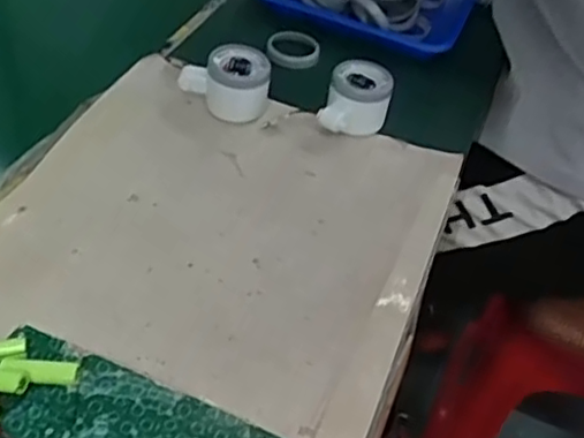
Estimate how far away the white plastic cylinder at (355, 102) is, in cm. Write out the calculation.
Edge pixels: (371, 61), (344, 134)
Real size ≈ 7.5 cm
Size in the image = √((371 − 344)² + (134 − 61)²) = 78 px
Focal length ≈ 710 px
Distance from the camera = focal length × real size ÷ size in the image = 710 × 7.5 ÷ 78 = 68.3 cm
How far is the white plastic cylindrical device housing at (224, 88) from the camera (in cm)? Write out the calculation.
Edge pixels: (177, 80), (270, 80)
Real size ≈ 9.0 cm
Size in the image = 270 − 177 = 93 px
Distance from the camera = focal length × real size ÷ size in the image = 710 × 9.0 ÷ 93 = 68.7 cm
